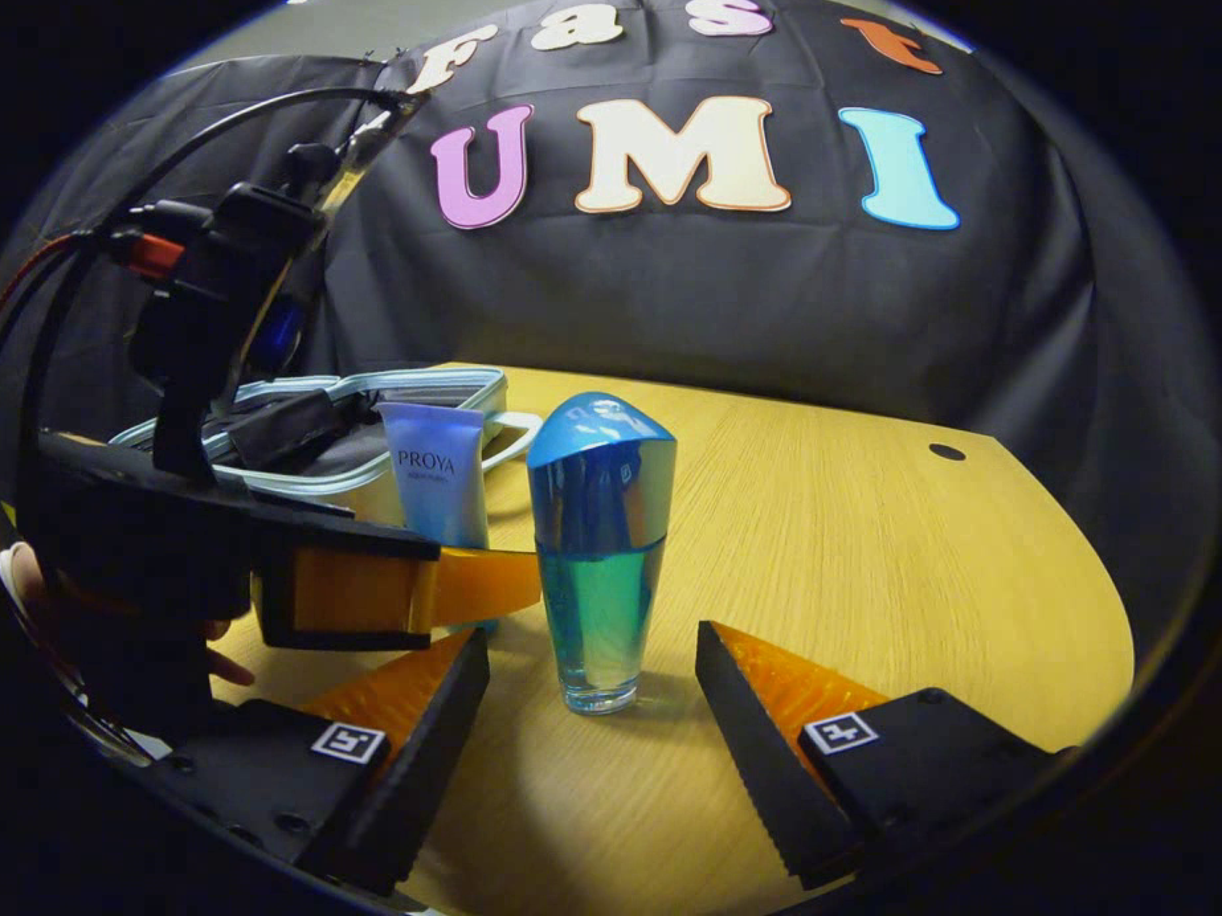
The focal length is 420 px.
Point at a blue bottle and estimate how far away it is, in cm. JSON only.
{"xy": [604, 454], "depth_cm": 9.9}
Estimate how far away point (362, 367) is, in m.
1.003
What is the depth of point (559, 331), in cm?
76.7
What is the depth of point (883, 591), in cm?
21.0
